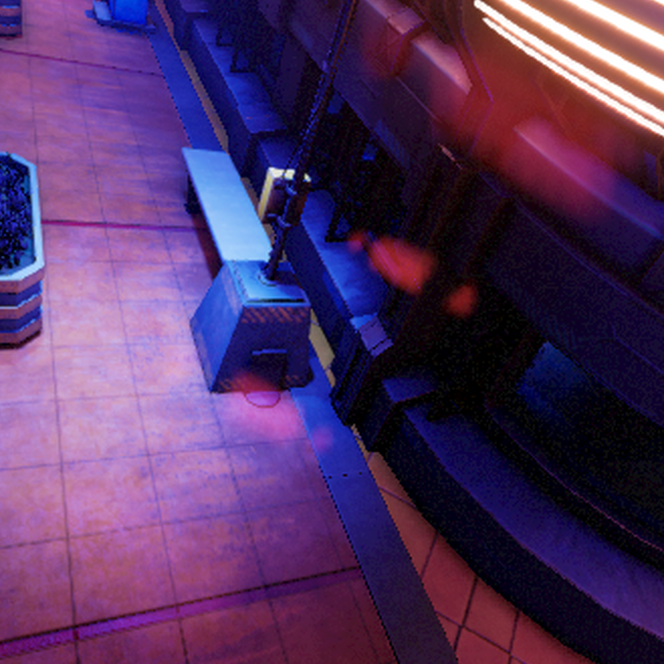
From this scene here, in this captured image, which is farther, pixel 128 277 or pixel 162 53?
pixel 162 53

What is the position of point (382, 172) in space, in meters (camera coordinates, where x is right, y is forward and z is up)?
(0.59, 7.45, 1.85)

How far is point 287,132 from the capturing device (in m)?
9.74

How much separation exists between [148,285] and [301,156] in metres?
2.83

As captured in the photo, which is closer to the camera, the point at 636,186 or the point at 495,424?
the point at 636,186

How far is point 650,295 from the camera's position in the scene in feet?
13.6

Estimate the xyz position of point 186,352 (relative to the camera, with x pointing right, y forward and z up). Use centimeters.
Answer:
(-153, 685, -21)

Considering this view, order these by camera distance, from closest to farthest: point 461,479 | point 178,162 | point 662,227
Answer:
point 662,227 → point 461,479 → point 178,162

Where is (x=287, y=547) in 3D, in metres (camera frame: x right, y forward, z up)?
(-0.37, 5.47, -1.82)

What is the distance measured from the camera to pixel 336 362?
7.16m

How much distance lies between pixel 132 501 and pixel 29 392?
147cm

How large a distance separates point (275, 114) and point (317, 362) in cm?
465

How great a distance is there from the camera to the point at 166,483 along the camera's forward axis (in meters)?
5.59

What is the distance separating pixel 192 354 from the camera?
6852 mm

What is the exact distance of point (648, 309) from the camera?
4.09 meters

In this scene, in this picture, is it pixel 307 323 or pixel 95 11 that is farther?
pixel 95 11

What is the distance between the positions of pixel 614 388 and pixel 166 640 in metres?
3.61

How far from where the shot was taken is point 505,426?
588cm

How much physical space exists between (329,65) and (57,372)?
374 cm

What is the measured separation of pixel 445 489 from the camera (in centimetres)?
583

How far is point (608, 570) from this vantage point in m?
5.33

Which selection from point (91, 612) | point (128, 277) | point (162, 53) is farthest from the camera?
point (162, 53)

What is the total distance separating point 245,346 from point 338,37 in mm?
2923
